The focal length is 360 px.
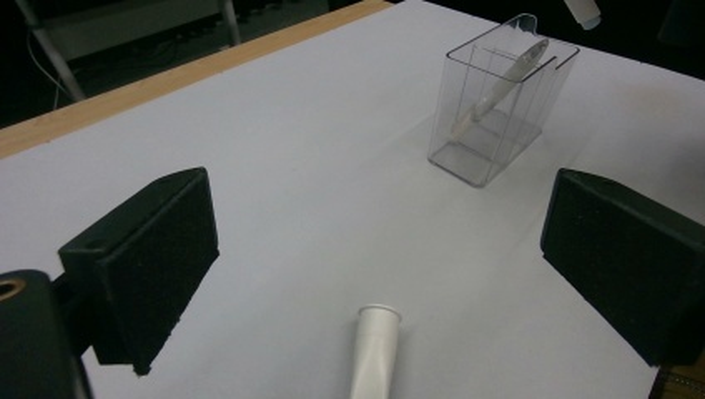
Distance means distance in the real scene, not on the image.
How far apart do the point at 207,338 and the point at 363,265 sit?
113 mm

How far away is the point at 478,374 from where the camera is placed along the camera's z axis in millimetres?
210

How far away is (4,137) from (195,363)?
385 mm

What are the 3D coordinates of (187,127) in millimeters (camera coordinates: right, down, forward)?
(-177, -78, 384)

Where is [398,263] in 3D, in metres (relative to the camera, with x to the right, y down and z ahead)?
(0.033, 0.046, 0.264)

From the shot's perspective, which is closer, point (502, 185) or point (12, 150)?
point (502, 185)

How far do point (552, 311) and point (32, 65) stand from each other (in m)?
1.97

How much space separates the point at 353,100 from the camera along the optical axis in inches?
16.47

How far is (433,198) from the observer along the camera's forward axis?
30.8cm

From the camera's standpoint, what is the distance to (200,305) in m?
0.24

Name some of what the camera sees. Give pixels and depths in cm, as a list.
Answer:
- box (499, 107): 26.4 cm

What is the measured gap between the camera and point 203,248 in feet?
0.26

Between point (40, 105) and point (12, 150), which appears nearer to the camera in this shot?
point (12, 150)

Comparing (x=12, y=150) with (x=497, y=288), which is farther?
(x=12, y=150)

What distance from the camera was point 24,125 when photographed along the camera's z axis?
417 millimetres

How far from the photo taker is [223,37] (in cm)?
214.0

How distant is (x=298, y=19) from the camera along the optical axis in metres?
2.33

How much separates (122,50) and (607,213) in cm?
241.2
